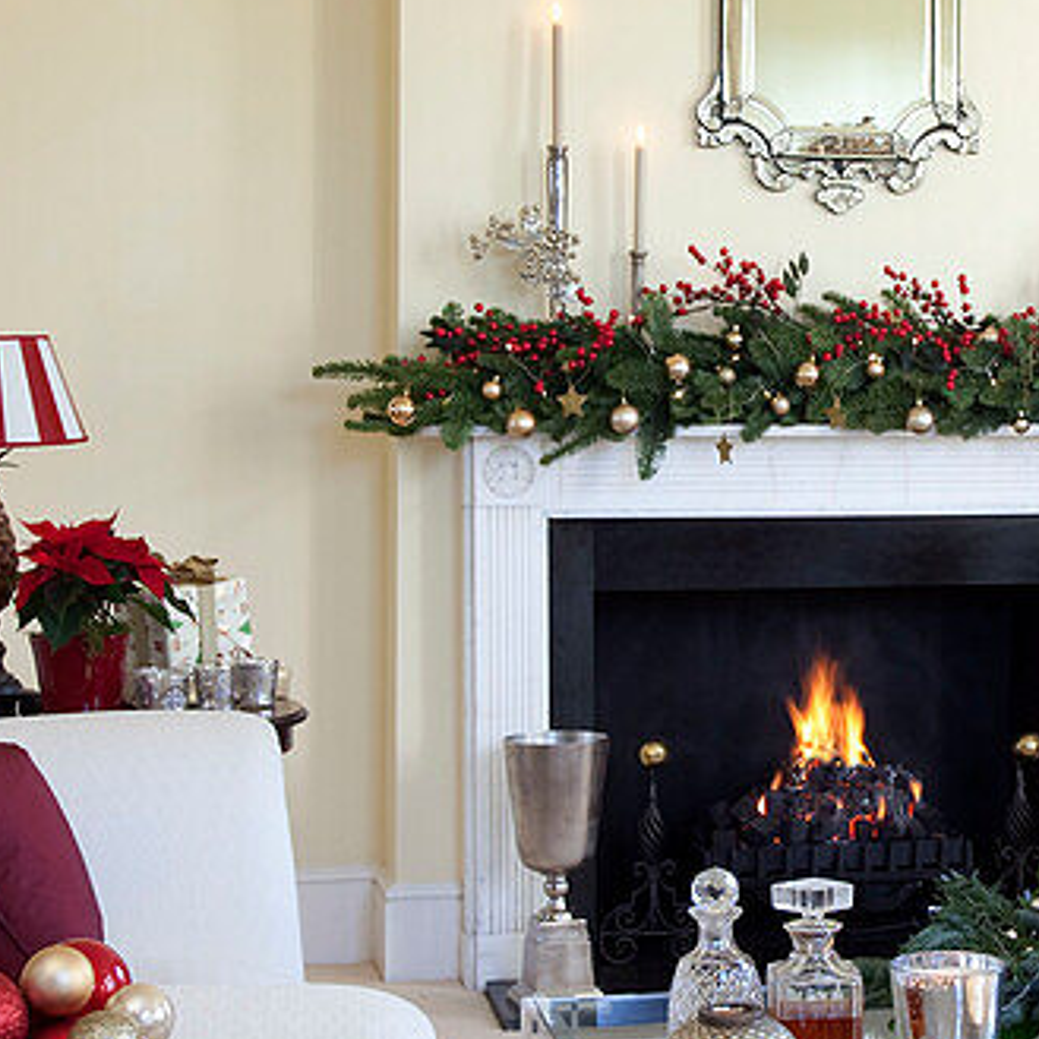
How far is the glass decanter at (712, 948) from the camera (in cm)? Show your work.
Edges: (718, 867), (672, 1027)
Physical size ≈ 17.3 cm
Size in the image = √((718 − 672)² + (1027 − 867)²) = 166 px
Focal length ≈ 2440 px
Distance = focal length × physical size / size in the image = 2440 × 17.3 / 166 = 254.3 cm
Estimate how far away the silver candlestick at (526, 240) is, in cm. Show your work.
Edges: (553, 140), (553, 318)
Physical size ≈ 35.0 cm
Size in the image = 318 − 140 = 178 px
Distance = focal length × physical size / size in the image = 2440 × 35.0 / 178 = 479.8 cm
